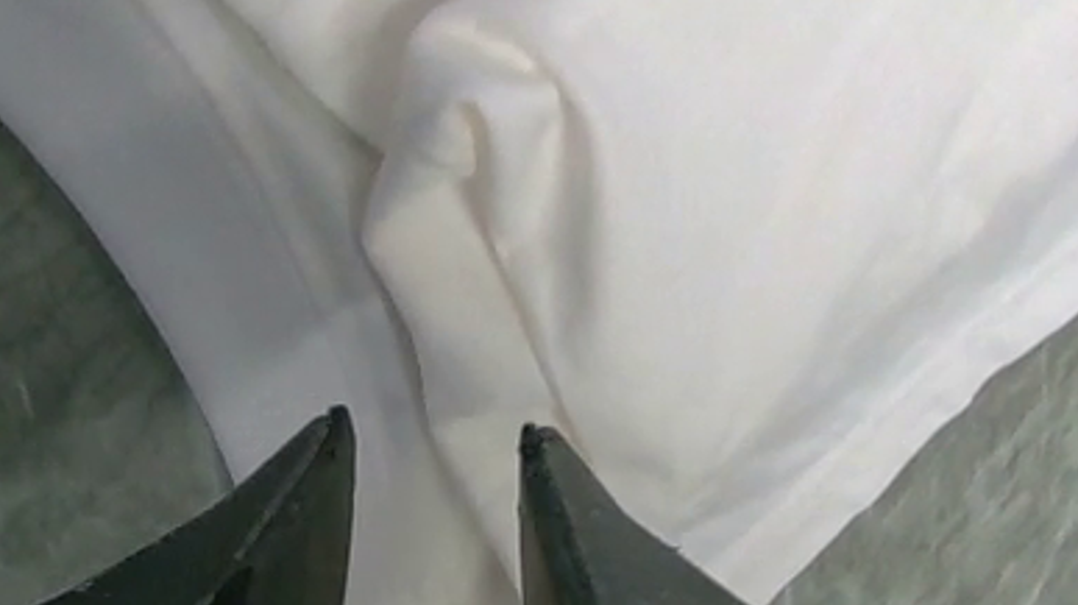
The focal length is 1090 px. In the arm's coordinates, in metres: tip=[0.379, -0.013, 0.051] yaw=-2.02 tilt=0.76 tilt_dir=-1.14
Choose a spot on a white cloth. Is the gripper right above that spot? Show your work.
White cloth: pixel (714, 185)
Where the gripper would land: (313, 351)
Offset right in the image ≈ 0.059 m
Offset up in the image ≈ 0.028 m
Image right, in the arm's axes = (cos(yaw), sin(yaw)) = (cos(-2.02), sin(-2.02)) = (-0.434, -0.901)
Image up, in the arm's axes = (-sin(yaw), cos(yaw)) = (0.901, -0.434)
Move = offset right * image right + offset up * image up = 0.059 * (-0.434, -0.901) + 0.028 * (0.901, -0.434) = (0.000, -0.065) m
New position = tip + move = (0.379, -0.013) + (0.000, -0.065) = (0.379, -0.078) m
Distance to move = sqrt(0.000^2 + (-0.065)^2) = 0.065 m
Lined up (within 0.02 m)? 0.065 >= 0.02, so no
